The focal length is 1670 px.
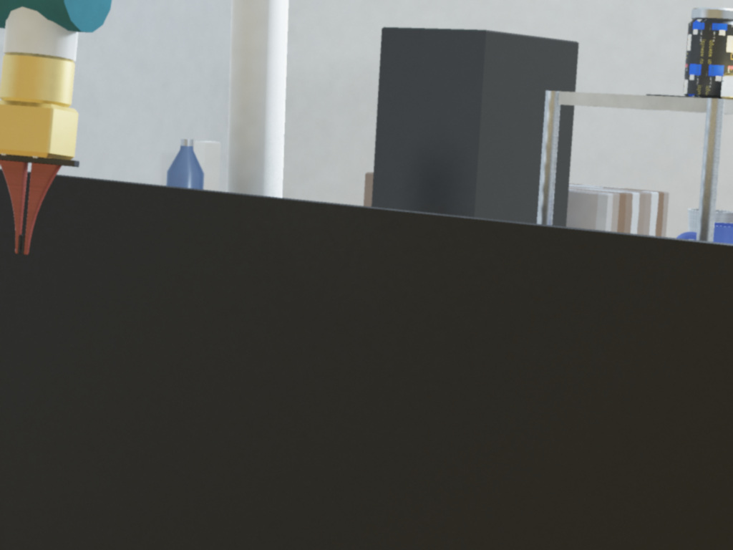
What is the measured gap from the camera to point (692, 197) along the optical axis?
561.9 centimetres

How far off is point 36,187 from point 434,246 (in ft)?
1.305

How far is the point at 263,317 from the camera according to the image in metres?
1.811

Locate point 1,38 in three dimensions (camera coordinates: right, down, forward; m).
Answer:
(-1.080, -0.699, 4.921)

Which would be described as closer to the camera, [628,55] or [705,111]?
[705,111]

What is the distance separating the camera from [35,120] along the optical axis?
5.175 ft

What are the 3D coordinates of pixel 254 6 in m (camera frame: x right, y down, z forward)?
(-0.134, -0.321, 1.991)

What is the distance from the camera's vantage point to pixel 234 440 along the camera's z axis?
184.3 cm

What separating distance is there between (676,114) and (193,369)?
4.005 m

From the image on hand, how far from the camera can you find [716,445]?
4.962 ft

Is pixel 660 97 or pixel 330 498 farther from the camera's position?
pixel 660 97

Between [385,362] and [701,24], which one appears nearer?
[385,362]

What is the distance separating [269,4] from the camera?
1993mm

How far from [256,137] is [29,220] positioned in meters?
0.466

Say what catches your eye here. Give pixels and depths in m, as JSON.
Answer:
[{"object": "jar", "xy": [708, 51], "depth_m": 2.141}]

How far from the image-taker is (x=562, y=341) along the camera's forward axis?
1599mm

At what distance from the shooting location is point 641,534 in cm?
156.1

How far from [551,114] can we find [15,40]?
2.725 feet
